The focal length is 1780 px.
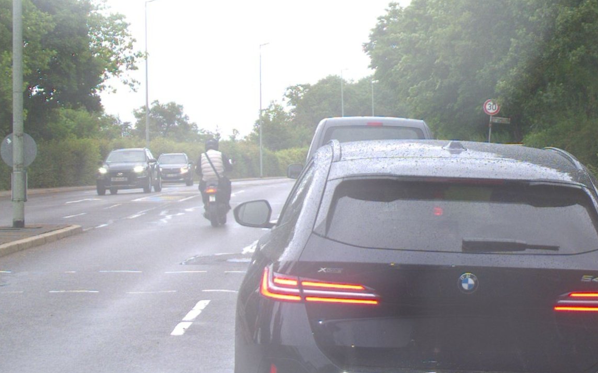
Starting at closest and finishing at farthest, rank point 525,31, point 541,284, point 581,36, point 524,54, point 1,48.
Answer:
point 541,284
point 581,36
point 524,54
point 525,31
point 1,48

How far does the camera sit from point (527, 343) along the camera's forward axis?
6683 millimetres

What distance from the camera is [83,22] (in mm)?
78649

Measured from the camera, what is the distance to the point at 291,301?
677 centimetres

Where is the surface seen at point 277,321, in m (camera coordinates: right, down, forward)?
(-0.08, 0.51, 6.80)

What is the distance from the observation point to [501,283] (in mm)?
6752

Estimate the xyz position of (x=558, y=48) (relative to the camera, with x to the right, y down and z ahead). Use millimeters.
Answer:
(6081, -3216, 41631)

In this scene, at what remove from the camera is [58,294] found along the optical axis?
17.0m

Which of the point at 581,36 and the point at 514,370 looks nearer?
the point at 514,370

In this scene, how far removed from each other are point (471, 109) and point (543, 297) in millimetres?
63277

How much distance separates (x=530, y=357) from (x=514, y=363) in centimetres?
7

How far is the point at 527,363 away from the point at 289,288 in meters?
0.94

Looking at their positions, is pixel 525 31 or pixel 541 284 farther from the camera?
pixel 525 31

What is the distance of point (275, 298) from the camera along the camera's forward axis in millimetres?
6720

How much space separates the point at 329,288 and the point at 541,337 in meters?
0.82

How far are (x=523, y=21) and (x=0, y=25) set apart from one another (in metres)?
27.9

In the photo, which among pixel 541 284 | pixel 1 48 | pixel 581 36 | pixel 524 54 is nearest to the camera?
pixel 541 284

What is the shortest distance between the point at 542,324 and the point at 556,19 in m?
33.2

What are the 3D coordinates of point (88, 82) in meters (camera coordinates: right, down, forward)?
(-9.31, -4.56, 79.17)

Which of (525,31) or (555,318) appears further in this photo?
(525,31)

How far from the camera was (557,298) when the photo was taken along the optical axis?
677 cm

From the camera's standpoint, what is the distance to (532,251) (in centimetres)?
680

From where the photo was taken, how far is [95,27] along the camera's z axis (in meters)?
79.9
